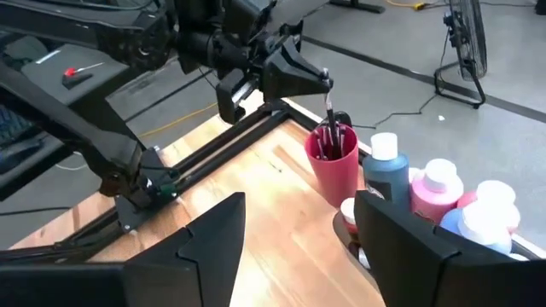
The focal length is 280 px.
Tell me the distance from the viewpoint to the point at x=172, y=33. In inches, please. Leave out the unit.
=> 13
Does the point at x=161, y=158 fall at a range of less than 16 in from the camera? Return a boolean.
=> False
Where along the depth axis is the point at x=485, y=166, counting from the camera? In inches, please. Leave out the unit.
=> 54
